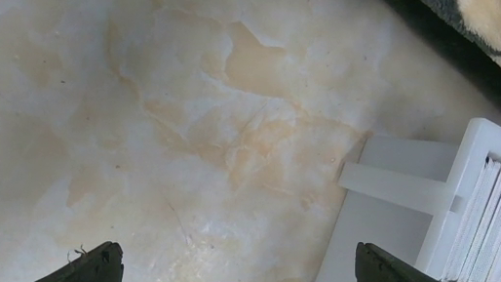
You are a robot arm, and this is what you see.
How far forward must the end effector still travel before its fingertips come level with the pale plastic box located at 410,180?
4.3 centimeters forward.
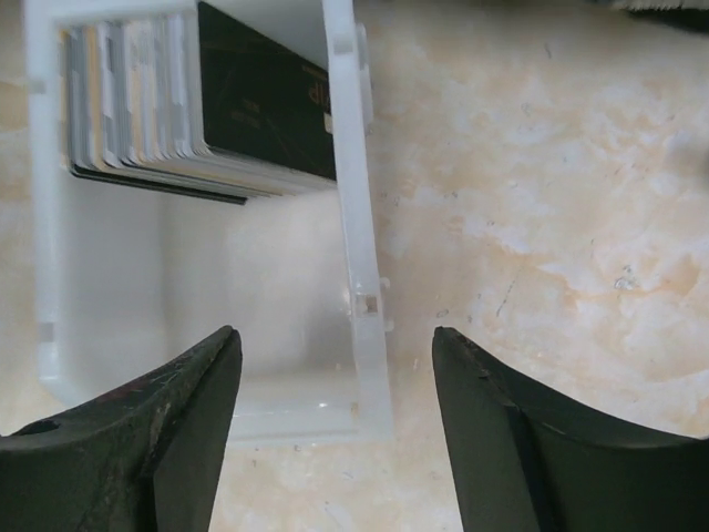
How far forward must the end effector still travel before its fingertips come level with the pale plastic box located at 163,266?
7.8 centimeters forward.
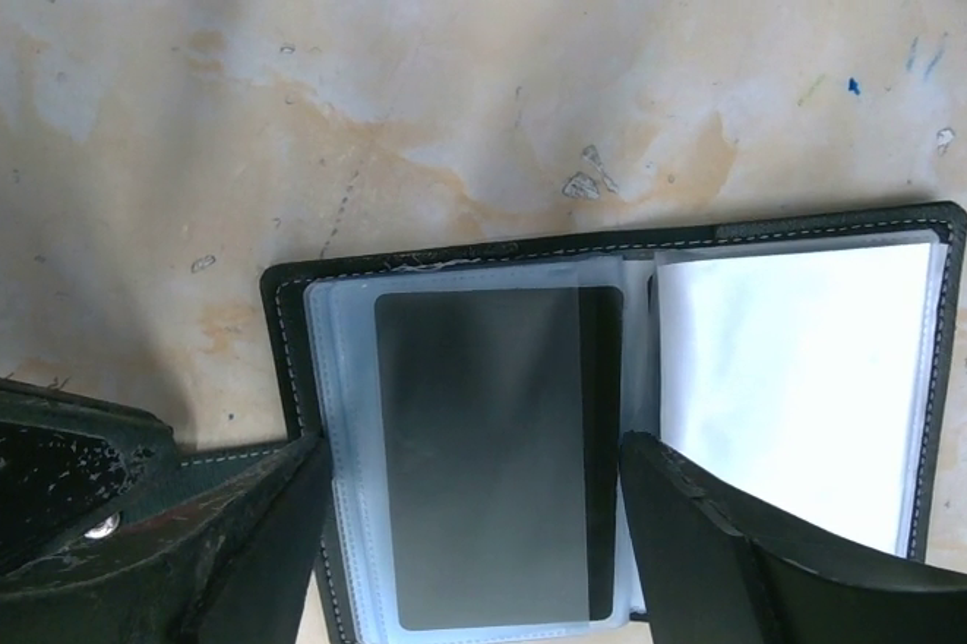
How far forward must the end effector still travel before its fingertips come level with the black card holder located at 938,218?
3.6 centimeters forward.
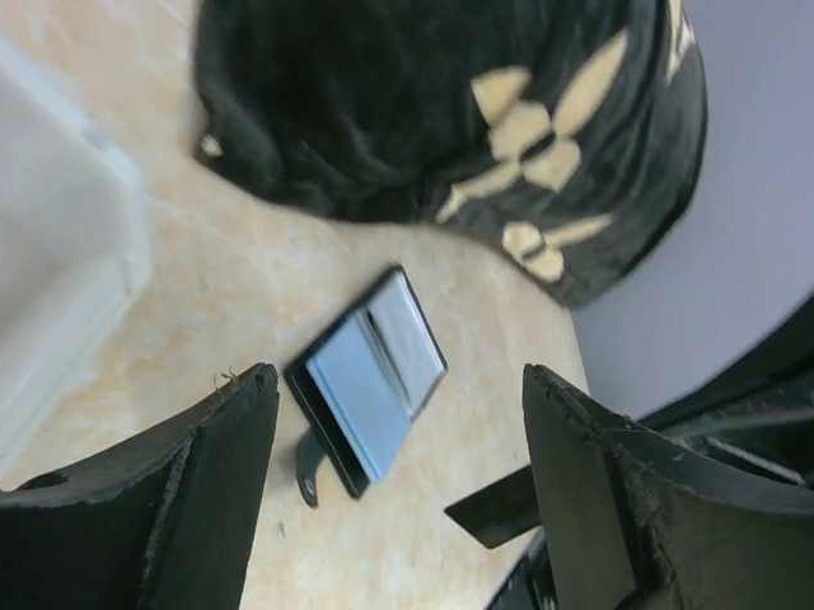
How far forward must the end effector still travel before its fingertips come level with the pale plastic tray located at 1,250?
7.7 centimeters forward.
